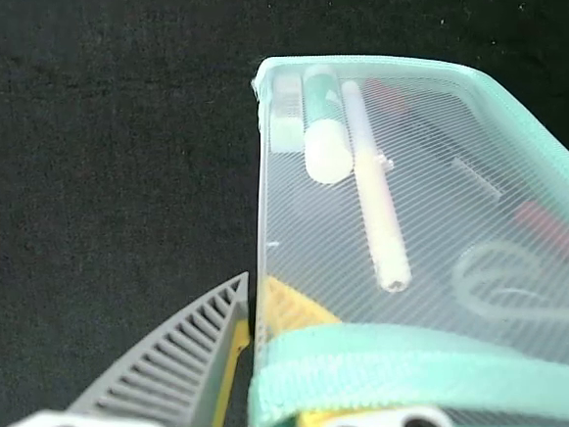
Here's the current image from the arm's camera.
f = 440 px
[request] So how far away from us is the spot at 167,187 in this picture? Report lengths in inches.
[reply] 10.8 inches
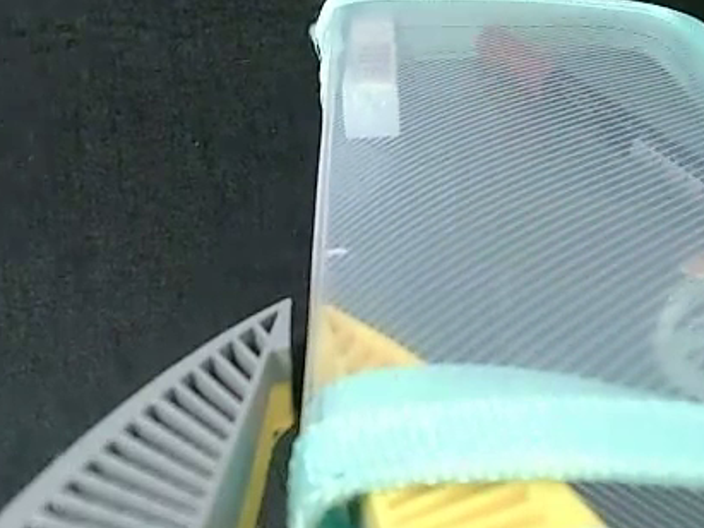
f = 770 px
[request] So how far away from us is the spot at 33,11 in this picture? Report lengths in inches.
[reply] 12.0 inches
